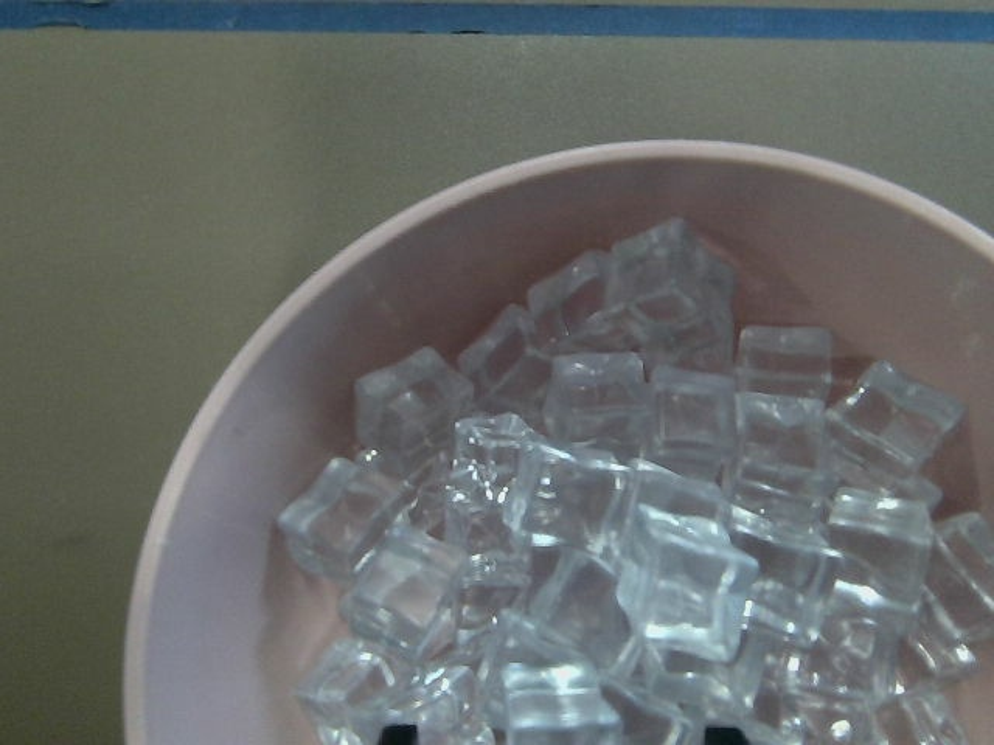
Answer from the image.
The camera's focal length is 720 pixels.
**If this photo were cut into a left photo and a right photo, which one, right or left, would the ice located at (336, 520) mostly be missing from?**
right

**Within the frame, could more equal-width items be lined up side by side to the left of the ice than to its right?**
no

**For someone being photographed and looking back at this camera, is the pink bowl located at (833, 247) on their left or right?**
left

